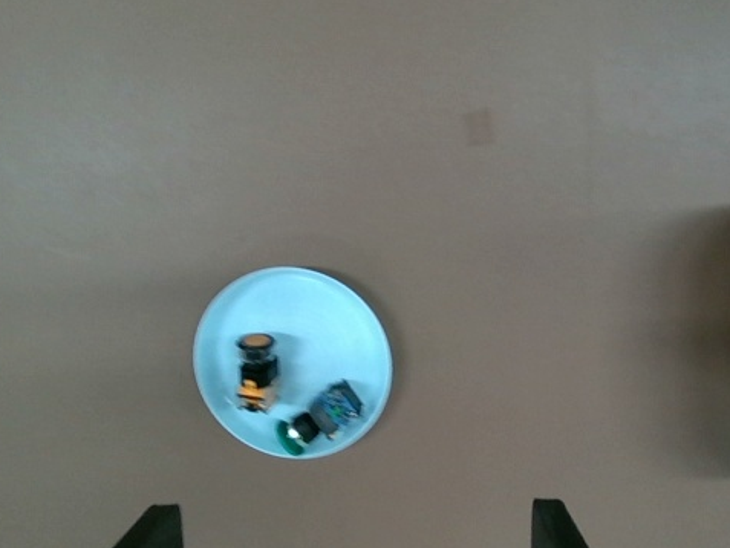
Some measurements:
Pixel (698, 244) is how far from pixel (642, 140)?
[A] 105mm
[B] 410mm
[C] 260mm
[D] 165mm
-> A
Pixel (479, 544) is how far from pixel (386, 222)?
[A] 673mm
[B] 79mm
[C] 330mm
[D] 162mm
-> C
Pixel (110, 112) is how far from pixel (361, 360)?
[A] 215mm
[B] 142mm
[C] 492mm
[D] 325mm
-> D
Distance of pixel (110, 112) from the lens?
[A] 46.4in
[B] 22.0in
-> B
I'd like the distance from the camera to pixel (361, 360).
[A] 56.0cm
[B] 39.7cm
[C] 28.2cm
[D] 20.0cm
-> A
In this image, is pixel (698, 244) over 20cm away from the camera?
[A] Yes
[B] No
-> A
